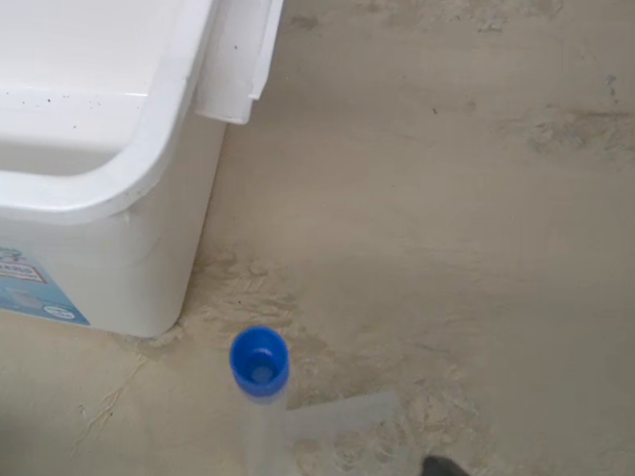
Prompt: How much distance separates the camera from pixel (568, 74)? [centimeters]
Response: Roughly 43.5 centimeters.

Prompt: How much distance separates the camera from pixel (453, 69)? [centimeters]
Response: Roughly 43.7 centimeters.

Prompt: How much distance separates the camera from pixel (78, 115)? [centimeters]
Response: Roughly 39.3 centimeters.

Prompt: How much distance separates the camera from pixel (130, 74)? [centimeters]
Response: Roughly 38.9 centimeters.

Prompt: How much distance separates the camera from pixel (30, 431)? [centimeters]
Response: Roughly 28.4 centimeters.

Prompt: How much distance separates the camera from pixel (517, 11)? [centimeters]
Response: Roughly 46.9 centimeters.

